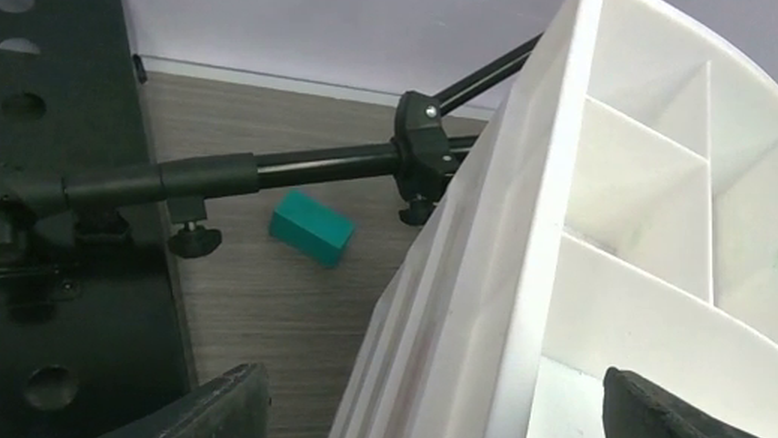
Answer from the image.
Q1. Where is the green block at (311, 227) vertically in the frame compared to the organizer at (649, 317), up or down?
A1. up

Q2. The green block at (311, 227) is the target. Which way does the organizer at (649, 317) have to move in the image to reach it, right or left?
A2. left

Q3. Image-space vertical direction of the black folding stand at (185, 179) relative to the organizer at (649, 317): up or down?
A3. up

